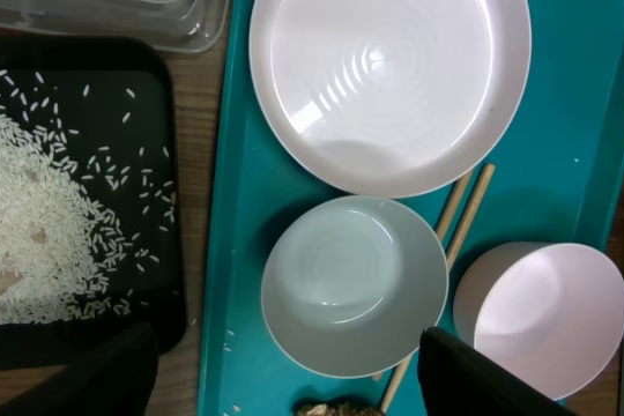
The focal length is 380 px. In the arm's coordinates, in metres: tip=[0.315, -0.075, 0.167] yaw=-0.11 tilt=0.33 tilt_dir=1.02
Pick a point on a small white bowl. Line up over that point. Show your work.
Small white bowl: pixel (354, 288)
Spot straight below the gripper: (253, 219)
Offset right in the image ≈ 0.073 m
Offset up in the image ≈ -0.052 m
Image right, in the arm's axes = (cos(yaw), sin(yaw)) = (cos(-0.11), sin(-0.11)) = (0.994, -0.110)
Image up, in the arm's axes = (-sin(yaw), cos(yaw)) = (0.110, 0.994)
Move = offset right × image right + offset up × image up = 0.073 × (0.994, -0.110) + (-0.052) × (0.110, 0.994) = (0.067, -0.060) m
Target = tip + move = (0.315, -0.075) + (0.067, -0.060) = (0.382, -0.135) m
Distance to move = √(0.067² + (-0.060)²) = 0.090 m
Lined up to begin with (within 0.02 m)? 0.090 ≥ 0.02, so no
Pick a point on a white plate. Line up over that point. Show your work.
White plate: pixel (390, 76)
Spot straight below the gripper: (253, 219)
Offset right in the image ≈ 0.092 m
Offset up in the image ≈ 0.099 m
Image right, in the arm's axes = (cos(yaw), sin(yaw)) = (cos(-0.11), sin(-0.11)) = (0.994, -0.110)
Image up, in the arm's axes = (-sin(yaw), cos(yaw)) = (0.110, 0.994)
Move = offset right × image right + offset up × image up = 0.092 × (0.994, -0.110) + 0.099 × (0.110, 0.994) = (0.102, 0.088) m
Target = tip + move = (0.315, -0.075) + (0.102, 0.088) = (0.417, 0.013) m
Distance to move = √(0.102² + 0.088²) = 0.135 m
Lined up to begin with (within 0.02 m)? 0.135 ≥ 0.02, so no
